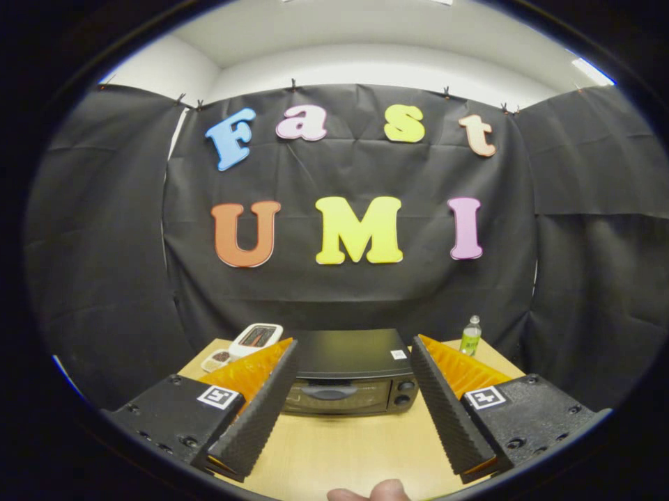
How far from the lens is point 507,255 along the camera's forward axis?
31.48 inches

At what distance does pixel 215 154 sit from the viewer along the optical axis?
33.39 inches

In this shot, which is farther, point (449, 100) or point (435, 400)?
point (449, 100)

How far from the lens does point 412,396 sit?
1.163 ft

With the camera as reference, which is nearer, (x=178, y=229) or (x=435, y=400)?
(x=435, y=400)

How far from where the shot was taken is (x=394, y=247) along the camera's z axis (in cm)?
84.2

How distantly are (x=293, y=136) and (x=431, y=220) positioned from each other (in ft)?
2.340

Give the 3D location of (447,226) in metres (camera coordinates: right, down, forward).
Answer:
(0.453, -0.114, 0.819)

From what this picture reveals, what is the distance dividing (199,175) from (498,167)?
4.536 feet

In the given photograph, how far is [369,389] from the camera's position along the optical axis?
1.177 feet

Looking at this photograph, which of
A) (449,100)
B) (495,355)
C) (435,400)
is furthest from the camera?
(449,100)

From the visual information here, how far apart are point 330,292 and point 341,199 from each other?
0.411 m

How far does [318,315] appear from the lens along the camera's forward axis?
0.835 meters

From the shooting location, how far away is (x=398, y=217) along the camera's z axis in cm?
84.3

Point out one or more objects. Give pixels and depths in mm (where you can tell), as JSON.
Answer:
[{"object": "small clear container", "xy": [217, 359]}, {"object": "handle", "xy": [329, 392], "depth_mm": 337}, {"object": "wooden table", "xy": [352, 449]}, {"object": "small green-labelled bottle", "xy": [471, 335], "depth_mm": 519}, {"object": "black toaster oven", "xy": [350, 372], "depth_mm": 388}, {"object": "white kitchen scale", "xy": [256, 339], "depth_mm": 572}]

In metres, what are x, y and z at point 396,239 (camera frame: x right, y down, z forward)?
(0.239, -0.048, 0.842)

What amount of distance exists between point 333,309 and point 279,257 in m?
0.309

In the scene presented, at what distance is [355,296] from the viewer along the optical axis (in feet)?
2.741
